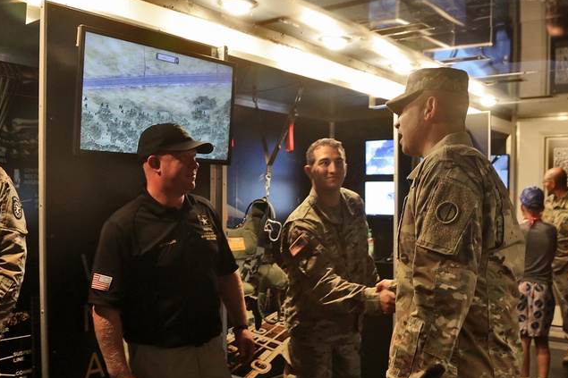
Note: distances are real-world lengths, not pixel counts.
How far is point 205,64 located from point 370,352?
301cm

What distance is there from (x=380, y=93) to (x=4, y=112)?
280 cm

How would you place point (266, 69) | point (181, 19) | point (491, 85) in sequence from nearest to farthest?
point (181, 19) → point (266, 69) → point (491, 85)

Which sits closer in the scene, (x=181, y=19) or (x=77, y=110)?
(x=77, y=110)

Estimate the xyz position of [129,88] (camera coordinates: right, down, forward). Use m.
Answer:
(-0.67, -0.43, 2.55)

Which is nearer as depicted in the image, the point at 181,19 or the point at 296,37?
the point at 181,19

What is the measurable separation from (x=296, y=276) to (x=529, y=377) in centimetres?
304

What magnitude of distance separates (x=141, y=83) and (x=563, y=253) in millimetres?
4170

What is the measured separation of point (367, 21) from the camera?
3.94 meters

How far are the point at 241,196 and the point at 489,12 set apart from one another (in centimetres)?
235

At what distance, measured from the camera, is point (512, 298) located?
1.77 meters

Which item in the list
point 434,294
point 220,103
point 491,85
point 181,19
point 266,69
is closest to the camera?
point 434,294

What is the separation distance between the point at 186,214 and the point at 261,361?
271 cm

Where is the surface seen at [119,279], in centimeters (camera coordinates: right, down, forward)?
(-64, 36, 226)

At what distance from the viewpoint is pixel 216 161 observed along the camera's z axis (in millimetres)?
2920

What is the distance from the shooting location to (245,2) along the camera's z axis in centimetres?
349

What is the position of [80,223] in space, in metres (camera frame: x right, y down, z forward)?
(-0.85, 0.15, 2.44)

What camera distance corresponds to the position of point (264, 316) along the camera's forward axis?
472 cm

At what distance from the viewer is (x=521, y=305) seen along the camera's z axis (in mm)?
4412

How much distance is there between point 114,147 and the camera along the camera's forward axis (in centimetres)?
249

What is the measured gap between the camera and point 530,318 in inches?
172

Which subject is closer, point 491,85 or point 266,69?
point 266,69

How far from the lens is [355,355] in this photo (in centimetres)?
324
